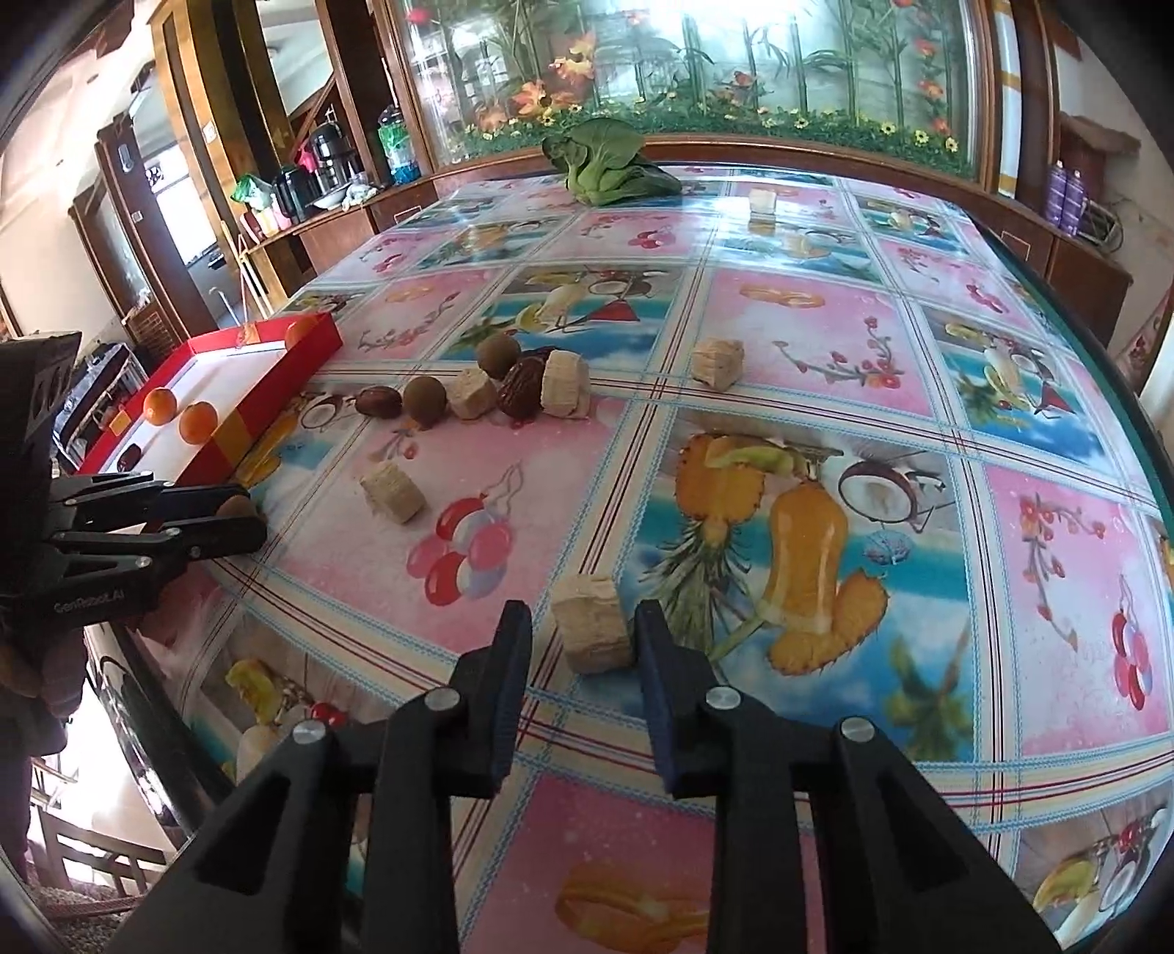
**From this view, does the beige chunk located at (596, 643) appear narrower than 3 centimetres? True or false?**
true

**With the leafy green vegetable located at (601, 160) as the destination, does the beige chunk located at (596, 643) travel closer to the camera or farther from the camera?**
farther

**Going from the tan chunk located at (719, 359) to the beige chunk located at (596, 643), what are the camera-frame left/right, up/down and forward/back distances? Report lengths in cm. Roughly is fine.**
5 to the left, 10 down and 7 back

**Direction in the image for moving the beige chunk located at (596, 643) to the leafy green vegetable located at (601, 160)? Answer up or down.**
up

